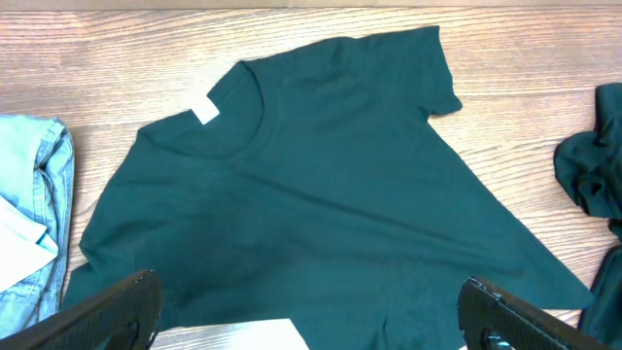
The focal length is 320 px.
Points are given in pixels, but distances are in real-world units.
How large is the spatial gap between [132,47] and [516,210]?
64.2cm

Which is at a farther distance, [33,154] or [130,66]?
[130,66]

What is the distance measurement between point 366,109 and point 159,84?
0.30 metres

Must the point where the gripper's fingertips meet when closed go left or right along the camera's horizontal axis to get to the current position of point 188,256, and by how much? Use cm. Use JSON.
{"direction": "left", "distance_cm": 16.1}

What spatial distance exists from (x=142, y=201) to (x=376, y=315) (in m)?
0.35

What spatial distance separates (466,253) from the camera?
484mm

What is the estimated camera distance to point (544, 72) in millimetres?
574

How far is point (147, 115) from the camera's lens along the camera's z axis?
430 millimetres

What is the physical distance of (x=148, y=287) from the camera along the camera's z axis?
89 mm

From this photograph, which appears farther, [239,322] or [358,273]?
[358,273]

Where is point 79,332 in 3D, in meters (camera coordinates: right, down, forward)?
(-0.047, 0.032, 0.063)

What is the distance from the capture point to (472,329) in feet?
0.29

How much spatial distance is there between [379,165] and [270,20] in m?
0.28

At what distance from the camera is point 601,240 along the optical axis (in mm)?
541

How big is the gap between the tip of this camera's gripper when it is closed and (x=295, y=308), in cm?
35.8

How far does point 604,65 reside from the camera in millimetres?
604

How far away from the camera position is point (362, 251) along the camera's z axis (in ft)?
1.49

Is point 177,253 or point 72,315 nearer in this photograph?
point 72,315

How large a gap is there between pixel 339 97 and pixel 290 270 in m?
0.26

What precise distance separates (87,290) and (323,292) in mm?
293

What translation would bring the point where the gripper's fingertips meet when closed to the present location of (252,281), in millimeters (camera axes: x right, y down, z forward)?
(-79, 105, 322)

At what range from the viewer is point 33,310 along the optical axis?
0.33 m

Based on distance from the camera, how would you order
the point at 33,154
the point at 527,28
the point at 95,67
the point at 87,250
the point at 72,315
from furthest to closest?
1. the point at 527,28
2. the point at 95,67
3. the point at 87,250
4. the point at 33,154
5. the point at 72,315

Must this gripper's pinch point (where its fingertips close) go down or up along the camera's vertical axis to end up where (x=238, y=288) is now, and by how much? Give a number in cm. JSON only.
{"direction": "down", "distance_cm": 11.3}

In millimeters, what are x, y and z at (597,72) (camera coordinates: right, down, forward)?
(545, -199, 598)

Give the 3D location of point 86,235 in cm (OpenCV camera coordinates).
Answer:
(-28.1, 7.4, 38.7)

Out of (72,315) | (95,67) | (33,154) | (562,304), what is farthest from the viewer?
(562,304)
